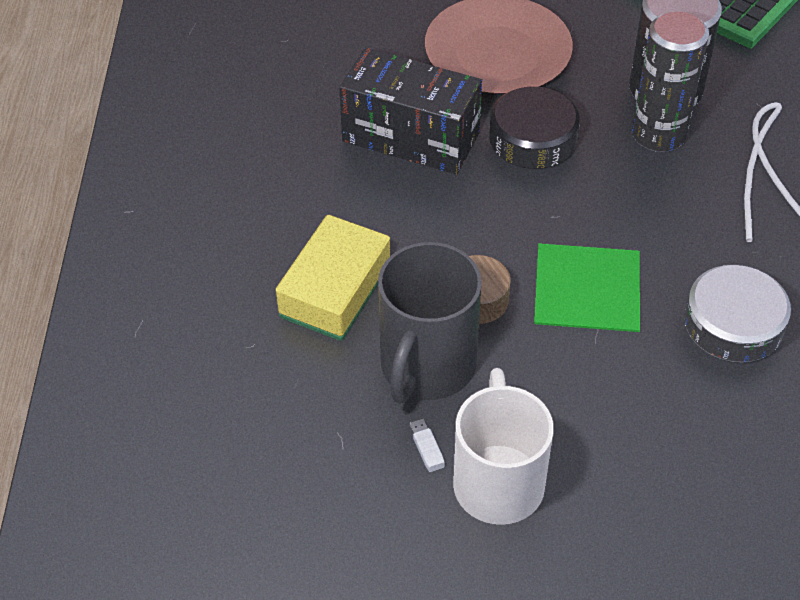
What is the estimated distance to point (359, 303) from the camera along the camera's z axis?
1182 mm

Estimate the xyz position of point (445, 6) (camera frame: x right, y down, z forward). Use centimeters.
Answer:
(4.8, -31.2, 145.4)

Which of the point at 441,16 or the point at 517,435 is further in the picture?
the point at 441,16

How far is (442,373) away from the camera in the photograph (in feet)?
3.639

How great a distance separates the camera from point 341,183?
129.2cm

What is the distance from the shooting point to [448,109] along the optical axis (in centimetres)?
125.1

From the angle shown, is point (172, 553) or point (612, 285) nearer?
point (172, 553)

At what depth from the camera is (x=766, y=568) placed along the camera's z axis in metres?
1.037

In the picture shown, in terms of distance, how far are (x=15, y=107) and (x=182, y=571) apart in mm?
1700

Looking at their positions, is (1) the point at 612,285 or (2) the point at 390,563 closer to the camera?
(2) the point at 390,563

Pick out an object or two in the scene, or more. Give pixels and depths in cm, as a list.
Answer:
- box (410, 110): 125.7 cm
- plate (500, 43): 141.0 cm

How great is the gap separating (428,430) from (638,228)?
0.299m

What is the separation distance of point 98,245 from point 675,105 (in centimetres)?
54.6

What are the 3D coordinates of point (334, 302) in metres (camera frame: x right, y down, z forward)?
(-0.055, 0.002, 1.151)

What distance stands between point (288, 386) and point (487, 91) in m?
0.386

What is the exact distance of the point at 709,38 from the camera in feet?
4.207

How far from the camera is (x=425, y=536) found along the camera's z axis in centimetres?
105.6

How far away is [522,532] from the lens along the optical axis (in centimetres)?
105.8
